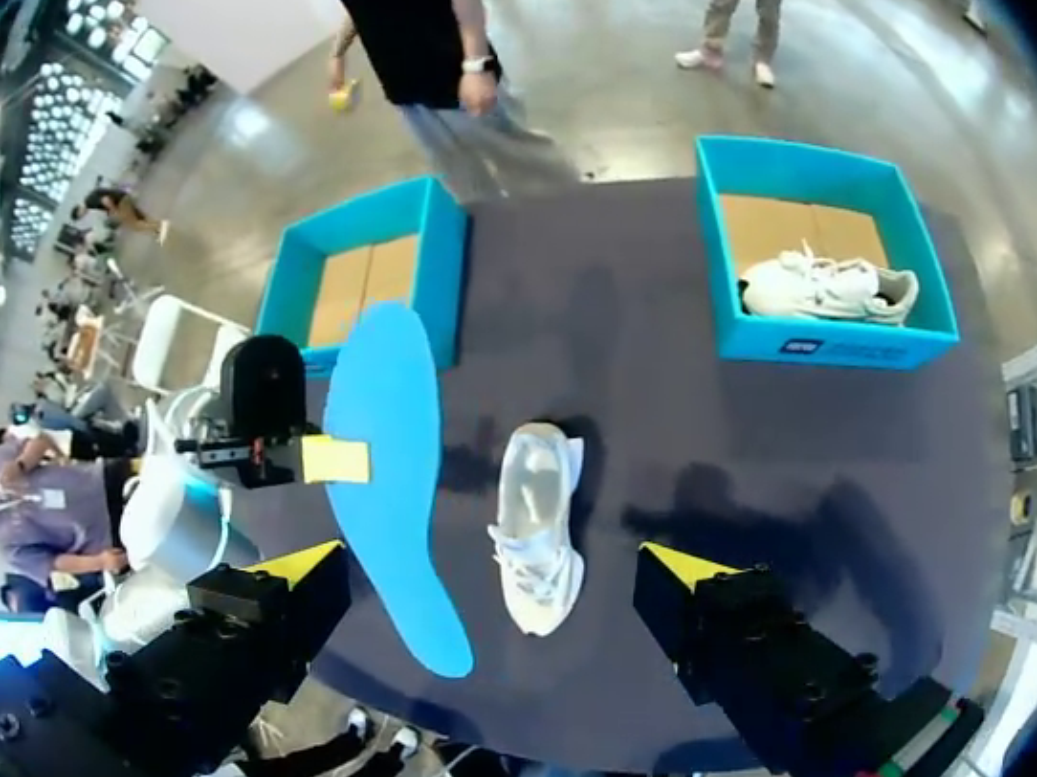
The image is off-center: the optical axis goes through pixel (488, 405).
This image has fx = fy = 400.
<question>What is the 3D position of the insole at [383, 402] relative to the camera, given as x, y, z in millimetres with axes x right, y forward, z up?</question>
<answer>(-59, 209, 1)</answer>
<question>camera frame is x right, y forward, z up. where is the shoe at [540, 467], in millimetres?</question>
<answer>(63, 531, -85)</answer>
